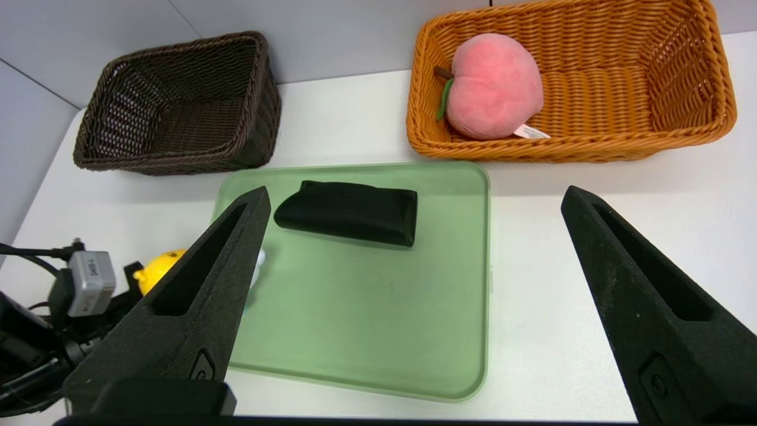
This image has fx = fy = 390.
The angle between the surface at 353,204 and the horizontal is 9 deg.
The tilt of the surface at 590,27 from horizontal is 73 deg.
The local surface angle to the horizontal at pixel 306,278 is 0 deg.
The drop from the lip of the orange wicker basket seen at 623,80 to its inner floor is 77 millimeters.
